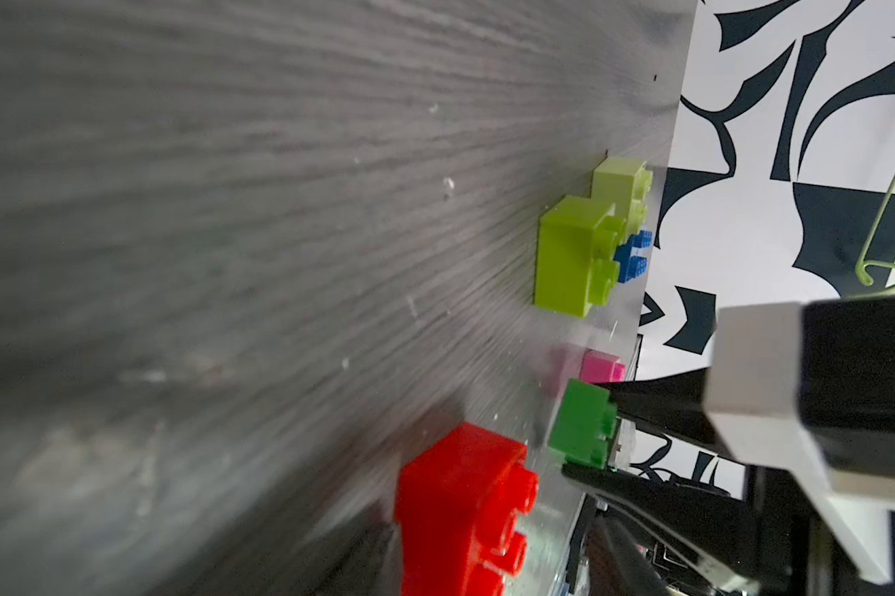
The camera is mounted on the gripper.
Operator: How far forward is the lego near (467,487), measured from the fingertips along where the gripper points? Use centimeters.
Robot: 0.6 centimeters.
